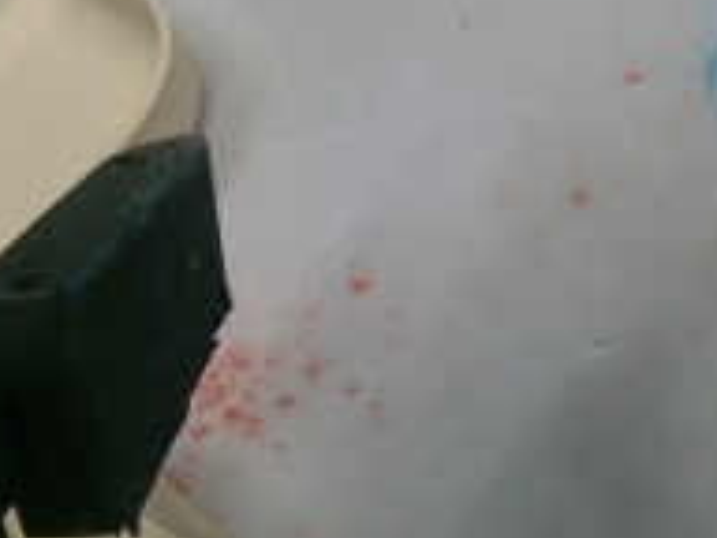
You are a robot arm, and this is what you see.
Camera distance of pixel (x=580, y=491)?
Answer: About 5.1 in from the camera.
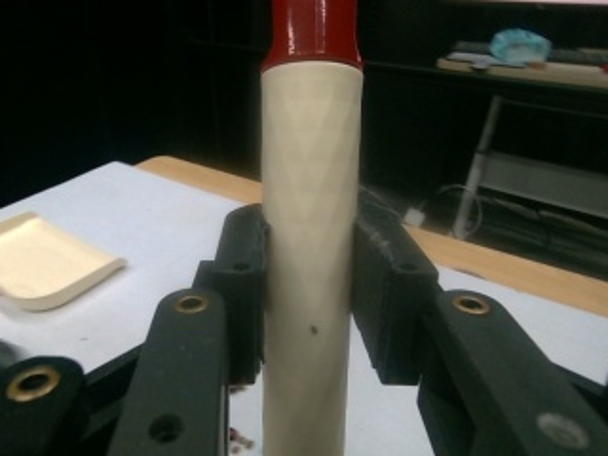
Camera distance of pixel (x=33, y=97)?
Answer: About 36.6 in from the camera.
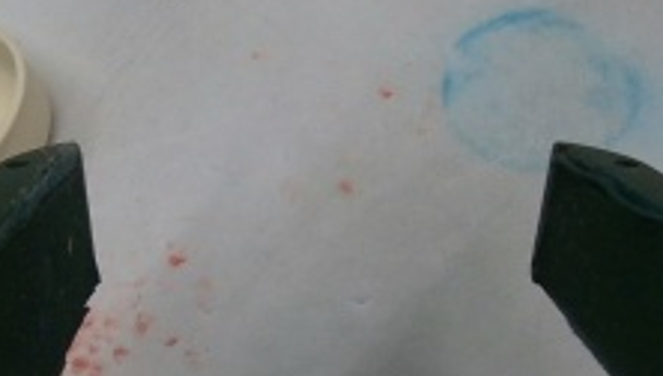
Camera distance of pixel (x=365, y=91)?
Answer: About 6.9 in from the camera.
